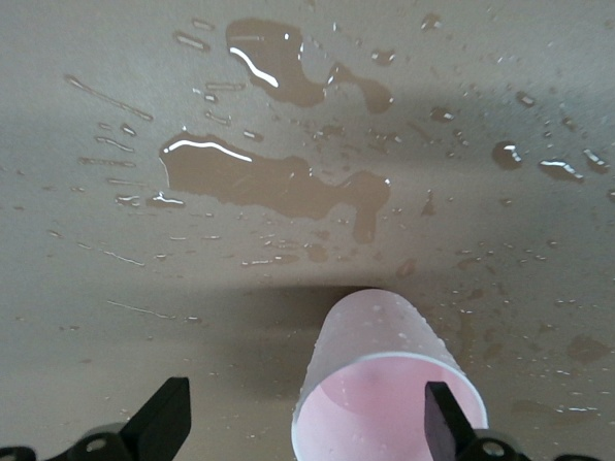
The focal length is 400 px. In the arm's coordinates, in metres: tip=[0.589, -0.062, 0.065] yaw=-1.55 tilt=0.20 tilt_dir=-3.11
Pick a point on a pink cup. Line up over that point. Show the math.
Pink cup: pixel (358, 440)
Going straight down, the gripper lands at: (308, 401)
Error right in the picture ~ 0.022 m
Error up in the picture ~ -0.042 m
Picture right, in the arm's axes = (cos(yaw), sin(yaw)) = (cos(-1.55), sin(-1.55)) = (0.021, -1.000)
Picture up, in the arm's axes = (-sin(yaw), cos(yaw)) = (1.000, 0.021)
Move = error right * picture right + error up * picture up = 0.022 * (0.021, -1.000) + (-0.042) * (1.000, 0.021) = (-0.042, -0.023) m
Goal = tip + move = (0.589, -0.062) + (-0.042, -0.023) = (0.547, -0.085) m
Distance to move = sqrt((-0.042)**2 + (-0.023)**2) = 0.048 m
Lined up already (within 0.02 m)? 0.048 >= 0.02, so no
